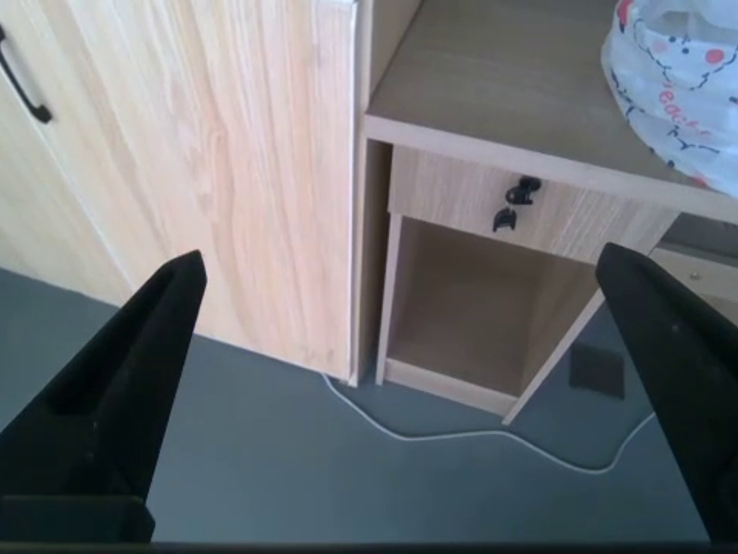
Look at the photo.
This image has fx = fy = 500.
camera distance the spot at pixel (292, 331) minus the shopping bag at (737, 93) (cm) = 51
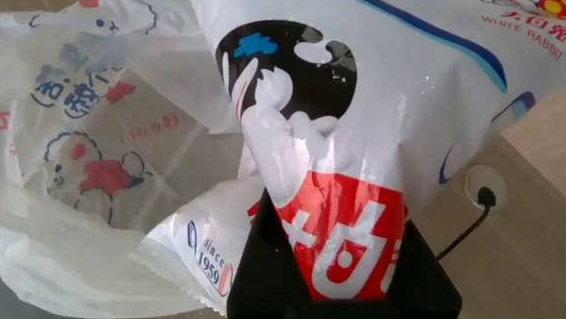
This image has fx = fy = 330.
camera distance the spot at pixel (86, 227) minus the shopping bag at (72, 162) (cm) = -9
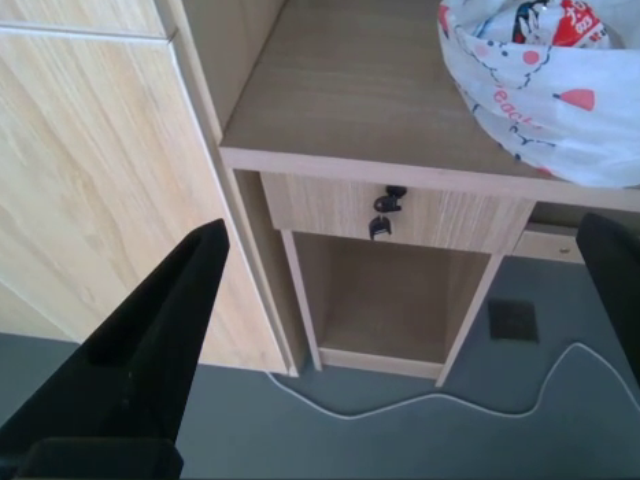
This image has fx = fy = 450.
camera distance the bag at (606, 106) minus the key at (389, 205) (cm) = -13
